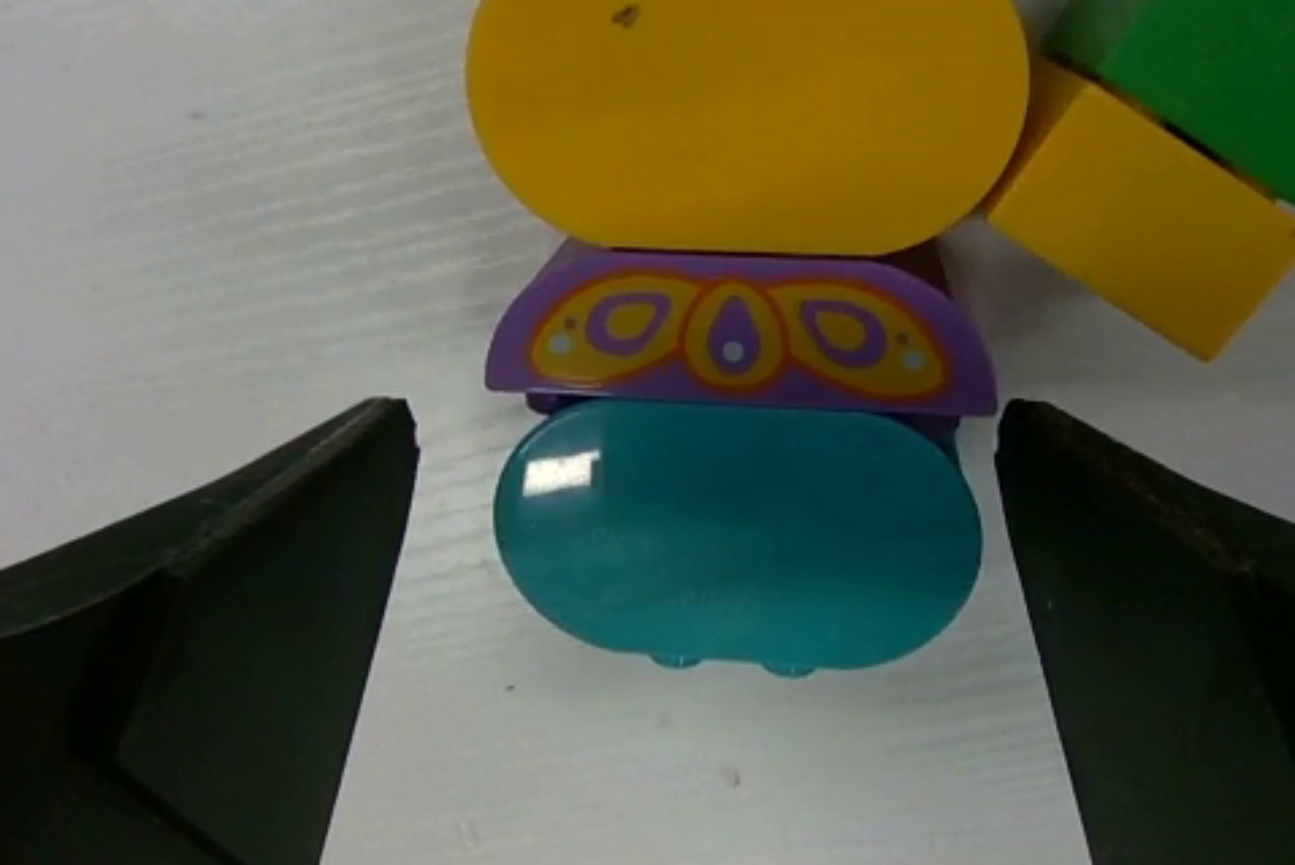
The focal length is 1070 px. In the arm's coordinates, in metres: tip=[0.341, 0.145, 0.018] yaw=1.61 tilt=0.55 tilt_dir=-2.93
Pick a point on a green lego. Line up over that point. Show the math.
Green lego: at (1285, 74)
Going straight down, the gripper lands at: (701, 424)
Gap right in the image ≈ 0.065 m
Gap up in the image ≈ 0.050 m
Image right, in the arm's axes = (cos(yaw), sin(yaw)) = (cos(1.61), sin(1.61)) = (-0.039, 0.999)
Image up, in the arm's axes = (-sin(yaw), cos(yaw)) = (-0.999, -0.039)
Move = gap right × image right + gap up × image up = 0.065 × (-0.039, 0.999) + 0.050 × (-0.999, -0.039) = (-0.052, 0.063) m
Target = tip + move = (0.341, 0.145) + (-0.052, 0.063) = (0.289, 0.208) m
Length of the move = √((-0.052)² + 0.063²) = 0.082 m
Already lined up (within 0.02 m)? 0.082 ≥ 0.02, so no
